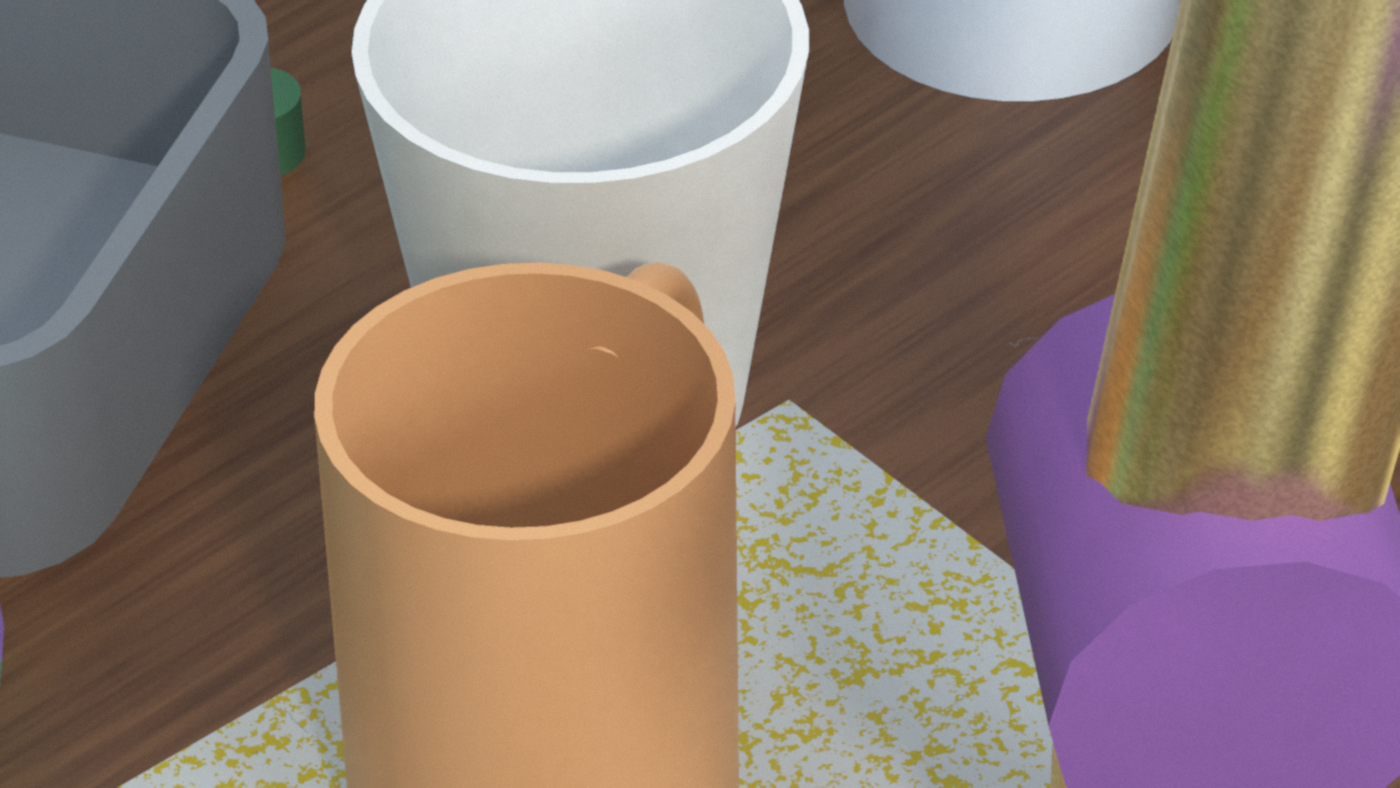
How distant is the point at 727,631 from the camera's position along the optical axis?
0.837 metres

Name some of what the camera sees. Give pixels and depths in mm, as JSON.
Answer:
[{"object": "mug", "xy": [533, 609], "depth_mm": 799}]

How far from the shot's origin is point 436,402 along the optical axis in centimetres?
85.3

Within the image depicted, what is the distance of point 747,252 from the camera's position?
2.995 ft

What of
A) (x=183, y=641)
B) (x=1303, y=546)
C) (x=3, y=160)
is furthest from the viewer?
(x=3, y=160)

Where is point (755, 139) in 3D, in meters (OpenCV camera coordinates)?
(0.010, -0.047, 0.888)

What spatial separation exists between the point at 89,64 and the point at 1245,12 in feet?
1.322

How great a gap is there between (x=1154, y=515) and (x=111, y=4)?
13.85 inches

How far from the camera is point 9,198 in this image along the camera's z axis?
3.324 ft

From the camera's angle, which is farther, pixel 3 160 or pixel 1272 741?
pixel 3 160

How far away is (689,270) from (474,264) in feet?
0.133

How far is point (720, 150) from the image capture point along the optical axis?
0.881 meters

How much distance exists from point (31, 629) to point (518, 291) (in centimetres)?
13.8

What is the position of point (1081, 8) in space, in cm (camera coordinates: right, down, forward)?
(8.2, -8.3, 102.6)

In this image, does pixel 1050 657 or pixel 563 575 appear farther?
pixel 563 575

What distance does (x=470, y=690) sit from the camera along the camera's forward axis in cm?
81.3

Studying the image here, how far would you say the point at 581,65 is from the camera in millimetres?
956

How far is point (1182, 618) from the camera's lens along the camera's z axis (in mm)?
710
